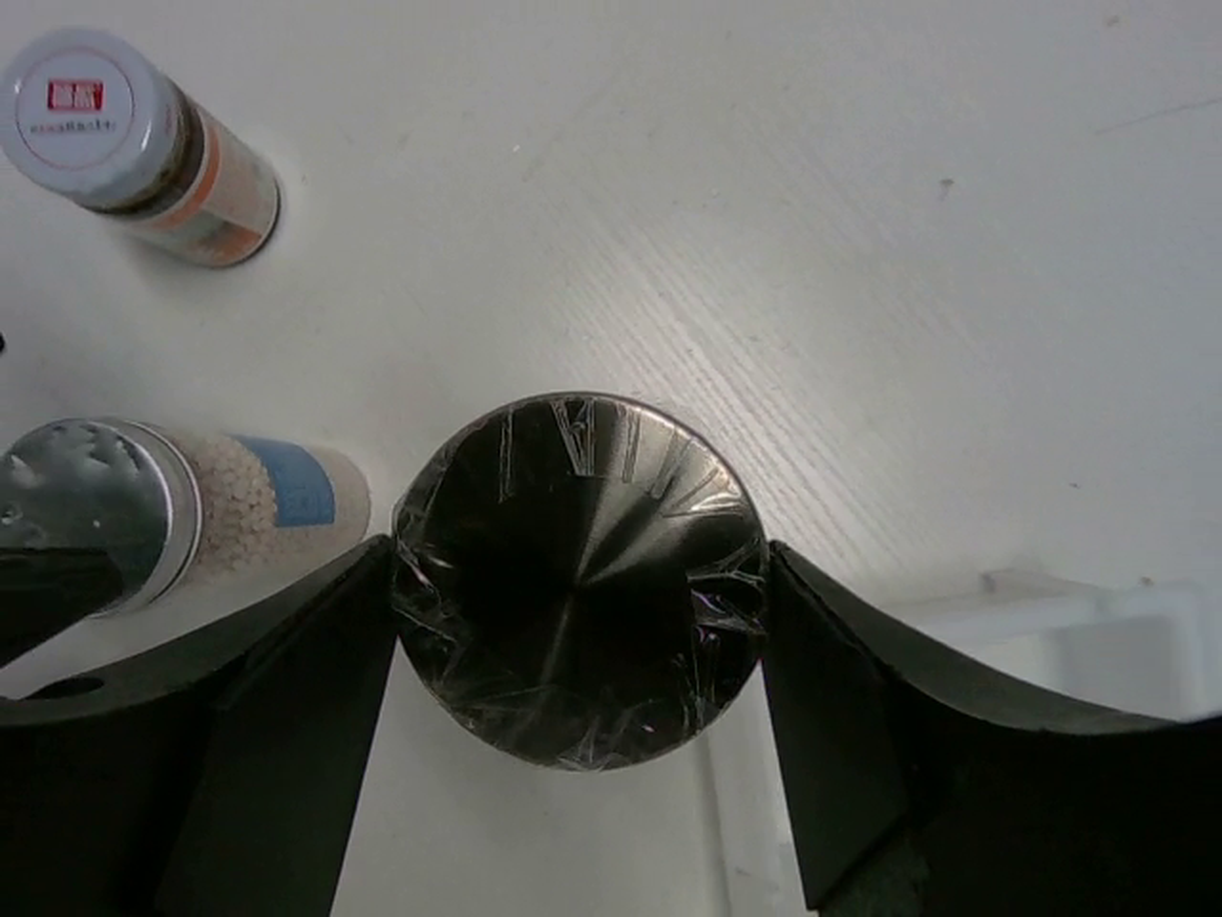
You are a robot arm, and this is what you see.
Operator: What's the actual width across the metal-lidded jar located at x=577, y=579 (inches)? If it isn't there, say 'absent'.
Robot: approx. 2.5 inches
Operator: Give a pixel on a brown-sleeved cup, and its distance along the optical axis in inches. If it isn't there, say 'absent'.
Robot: absent
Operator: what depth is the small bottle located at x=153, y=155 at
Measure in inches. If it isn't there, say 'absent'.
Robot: approx. 10.7 inches
